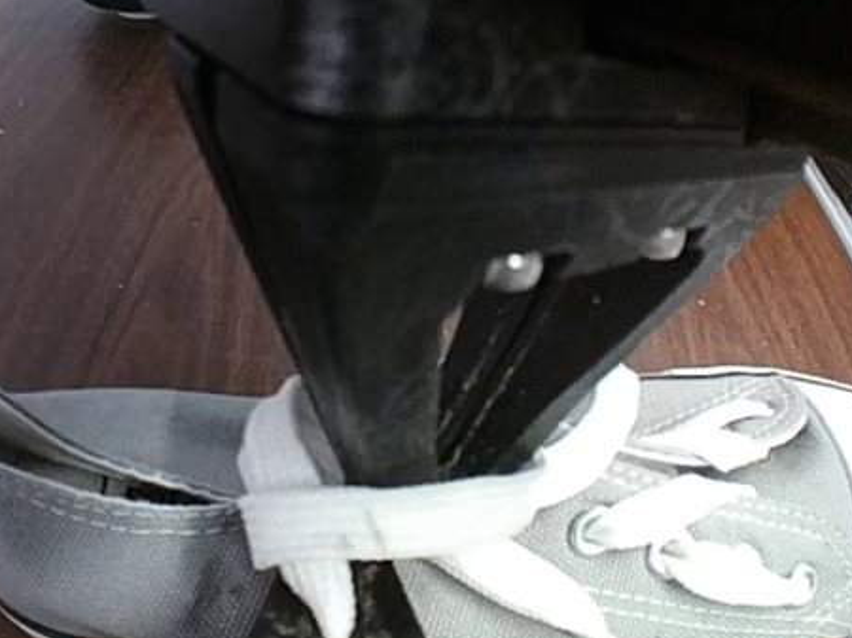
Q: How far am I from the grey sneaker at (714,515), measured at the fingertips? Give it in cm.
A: Approximately 7.0 centimeters.
